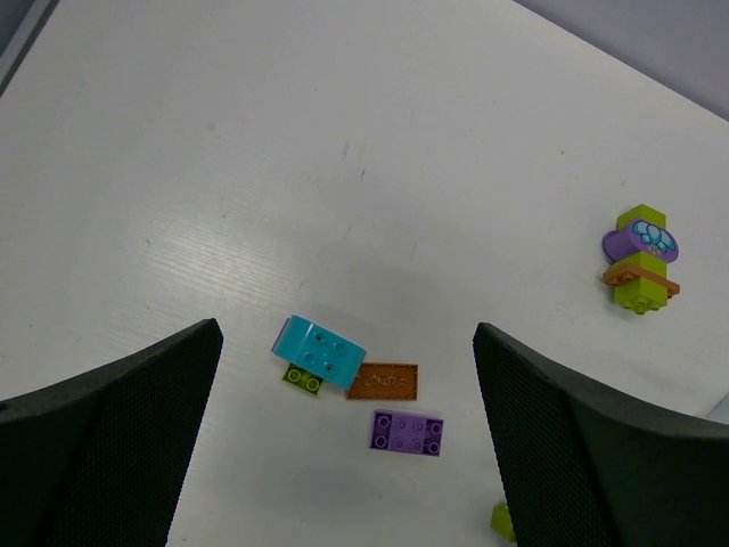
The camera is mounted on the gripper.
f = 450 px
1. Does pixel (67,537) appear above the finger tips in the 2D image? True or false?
False
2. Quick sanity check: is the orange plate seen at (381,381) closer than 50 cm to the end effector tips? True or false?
True
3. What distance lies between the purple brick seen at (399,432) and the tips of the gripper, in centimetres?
25.8
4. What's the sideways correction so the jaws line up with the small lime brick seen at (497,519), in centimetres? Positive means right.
12.7
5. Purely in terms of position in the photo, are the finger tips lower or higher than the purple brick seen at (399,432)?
Higher
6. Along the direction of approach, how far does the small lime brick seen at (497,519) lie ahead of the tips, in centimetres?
0.5
